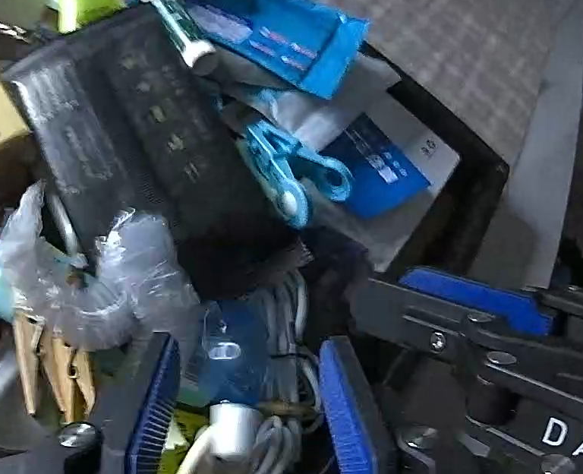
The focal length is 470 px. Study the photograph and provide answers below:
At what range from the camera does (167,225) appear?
0.159 m

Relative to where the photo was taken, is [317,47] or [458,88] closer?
[317,47]

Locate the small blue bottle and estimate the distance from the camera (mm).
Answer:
(228, 361), 162 mm

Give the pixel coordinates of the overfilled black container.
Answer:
(474, 191)

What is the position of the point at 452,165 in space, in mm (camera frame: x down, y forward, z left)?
(-44, 282, -102)

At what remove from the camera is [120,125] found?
0.168 metres

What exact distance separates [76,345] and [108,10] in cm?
15.6

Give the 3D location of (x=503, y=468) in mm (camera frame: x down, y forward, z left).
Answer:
(43, 74, -41)

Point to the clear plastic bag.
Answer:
(111, 275)

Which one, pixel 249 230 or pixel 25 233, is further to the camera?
pixel 249 230

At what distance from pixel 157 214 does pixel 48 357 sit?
2.47 inches

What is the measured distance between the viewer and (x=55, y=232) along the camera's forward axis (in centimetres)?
15.9

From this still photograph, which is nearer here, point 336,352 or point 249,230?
point 336,352

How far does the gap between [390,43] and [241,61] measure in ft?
0.769

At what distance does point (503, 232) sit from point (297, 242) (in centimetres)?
22.1

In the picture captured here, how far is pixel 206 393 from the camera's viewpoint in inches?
6.32

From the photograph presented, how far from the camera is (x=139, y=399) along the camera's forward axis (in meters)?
0.089

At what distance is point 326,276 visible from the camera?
22.0cm

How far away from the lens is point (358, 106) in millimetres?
242

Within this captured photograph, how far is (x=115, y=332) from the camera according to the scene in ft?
0.454
